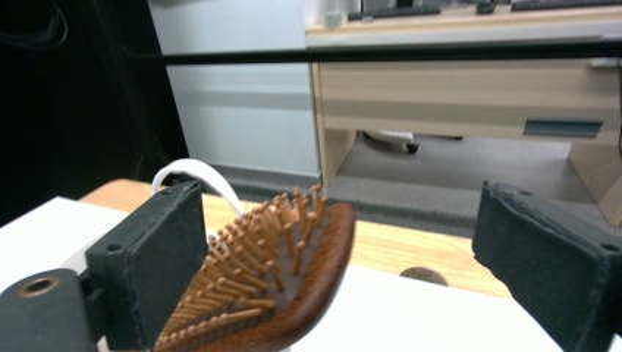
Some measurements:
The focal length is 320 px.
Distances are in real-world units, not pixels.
I'd like to know the distance between point (352, 25) and point (143, 175).
around 3.6 feet

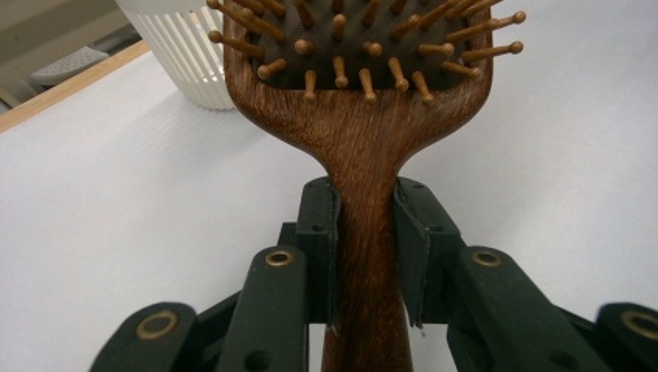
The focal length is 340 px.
I'd like to know the distance between point (565, 75) and point (384, 206).
around 0.7 feet

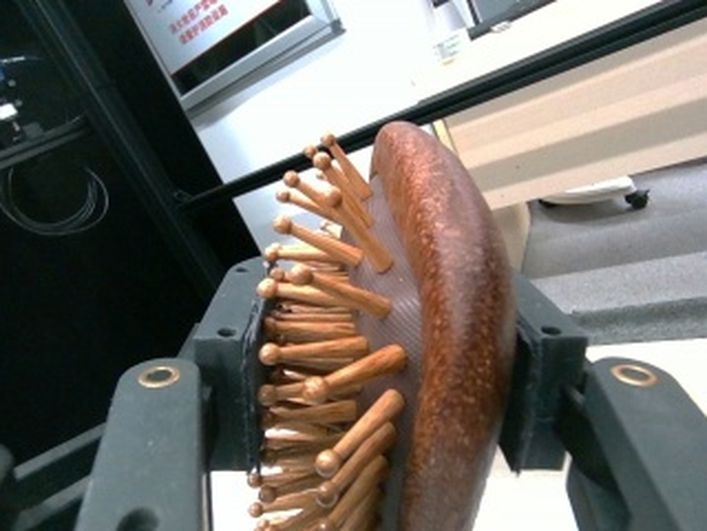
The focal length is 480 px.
I'd like to know the distance between point (222, 481) and point (252, 220).
around 4.1 feet

